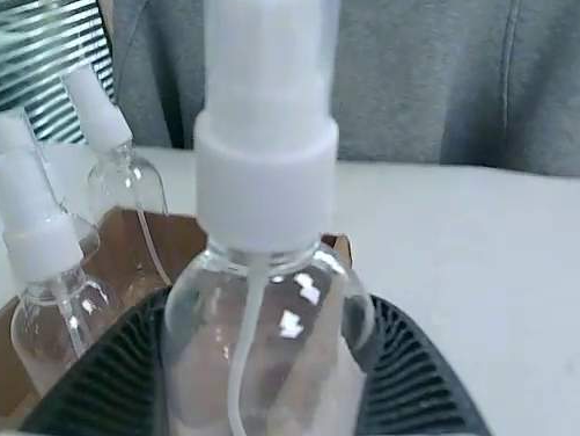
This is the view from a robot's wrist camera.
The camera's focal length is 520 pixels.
What distance separates pixel column 32, row 319 from the camera? Reply in plain English.
I'd say 0.192 m.
Answer this for the image: pixel column 53, row 154 closer to the camera than pixel column 405, row 339?
no
Could you check if pixel column 224, row 213 is closer to the camera than 0.2 m?
yes
quick q: pixel column 543, row 300 farther from cam than pixel column 144, row 97?
no
Quick one: depth of pixel column 152, row 409? Reply in plain English.
It's 0.092 m away.
